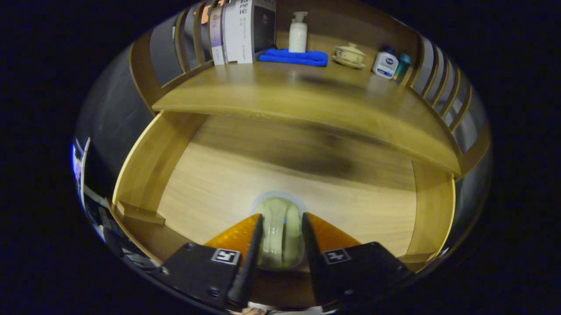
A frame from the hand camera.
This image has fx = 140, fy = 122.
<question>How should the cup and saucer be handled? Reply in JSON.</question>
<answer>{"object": "cup and saucer", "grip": "gentle", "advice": "keep level and lift slowly, supporting the saucer"}</answer>
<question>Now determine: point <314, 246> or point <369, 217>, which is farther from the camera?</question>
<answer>Point <369, 217></answer>
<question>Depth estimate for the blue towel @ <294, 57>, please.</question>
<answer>20.6 centimetres</answer>
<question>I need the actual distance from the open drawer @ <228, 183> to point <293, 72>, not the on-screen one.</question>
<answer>22.5 centimetres</answer>
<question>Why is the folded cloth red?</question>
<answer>The folded cloth is actually blue, not red.</answer>
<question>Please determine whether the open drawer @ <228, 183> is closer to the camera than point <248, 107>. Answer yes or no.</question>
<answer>No</answer>
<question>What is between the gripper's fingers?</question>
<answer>A pale green, rounded object</answer>
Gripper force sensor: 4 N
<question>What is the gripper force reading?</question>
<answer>4 N</answer>
